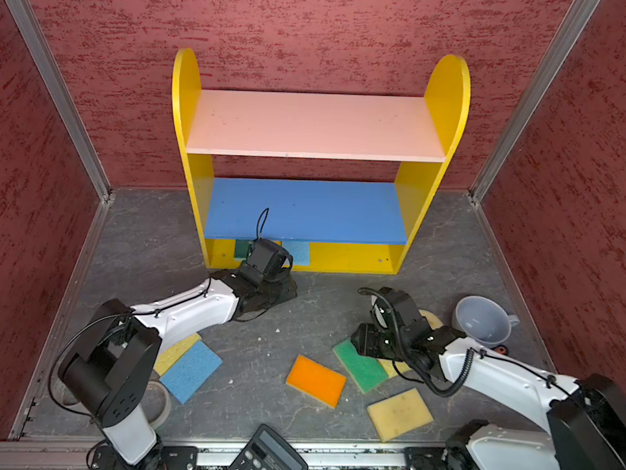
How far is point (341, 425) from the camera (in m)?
0.806
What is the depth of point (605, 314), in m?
0.790
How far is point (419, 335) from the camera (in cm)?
69.3
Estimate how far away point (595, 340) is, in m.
0.821
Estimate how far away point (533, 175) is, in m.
1.016
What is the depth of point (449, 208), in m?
1.203
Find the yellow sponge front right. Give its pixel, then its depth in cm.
(394, 416), 80.5 cm
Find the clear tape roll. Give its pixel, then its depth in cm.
(168, 403), 81.7 cm
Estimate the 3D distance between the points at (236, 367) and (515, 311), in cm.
71.2
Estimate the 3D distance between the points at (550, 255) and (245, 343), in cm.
77.3
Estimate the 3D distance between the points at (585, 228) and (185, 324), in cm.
86.6
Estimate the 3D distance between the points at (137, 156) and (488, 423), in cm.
108.1
